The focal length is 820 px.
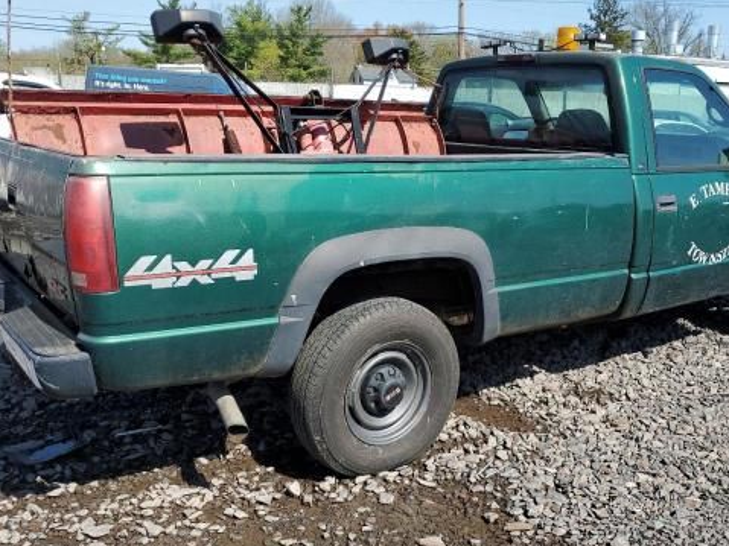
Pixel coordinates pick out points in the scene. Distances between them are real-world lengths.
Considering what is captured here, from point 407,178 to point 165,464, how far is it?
5.73 ft

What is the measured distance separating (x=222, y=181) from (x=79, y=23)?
143 ft

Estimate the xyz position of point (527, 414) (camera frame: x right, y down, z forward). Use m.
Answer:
(0.90, 0.78, 4.44)

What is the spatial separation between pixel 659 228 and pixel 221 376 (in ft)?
8.22

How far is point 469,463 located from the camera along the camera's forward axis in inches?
152

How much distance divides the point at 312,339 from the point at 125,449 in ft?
3.99

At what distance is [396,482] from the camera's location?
3.69 metres

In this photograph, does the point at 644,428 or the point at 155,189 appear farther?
the point at 644,428

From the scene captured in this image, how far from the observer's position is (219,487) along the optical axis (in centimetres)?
363

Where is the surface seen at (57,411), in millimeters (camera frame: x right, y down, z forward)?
(-1620, 733, 4406)

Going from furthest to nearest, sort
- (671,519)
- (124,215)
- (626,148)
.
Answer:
(626,148)
(671,519)
(124,215)

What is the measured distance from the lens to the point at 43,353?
9.84ft

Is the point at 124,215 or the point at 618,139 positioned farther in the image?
the point at 618,139

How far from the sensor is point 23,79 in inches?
450

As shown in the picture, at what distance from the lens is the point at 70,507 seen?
11.4 feet

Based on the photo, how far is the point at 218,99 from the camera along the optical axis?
16.7 ft

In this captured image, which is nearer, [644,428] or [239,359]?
[239,359]

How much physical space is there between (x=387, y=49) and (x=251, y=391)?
6.68 ft

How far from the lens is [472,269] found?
3713 millimetres

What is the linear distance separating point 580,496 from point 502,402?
1091mm

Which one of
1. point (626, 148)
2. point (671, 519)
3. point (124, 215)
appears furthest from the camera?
point (626, 148)

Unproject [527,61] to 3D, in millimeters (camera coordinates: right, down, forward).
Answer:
(977, -1269, 4879)

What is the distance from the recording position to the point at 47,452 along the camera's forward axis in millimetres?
3900
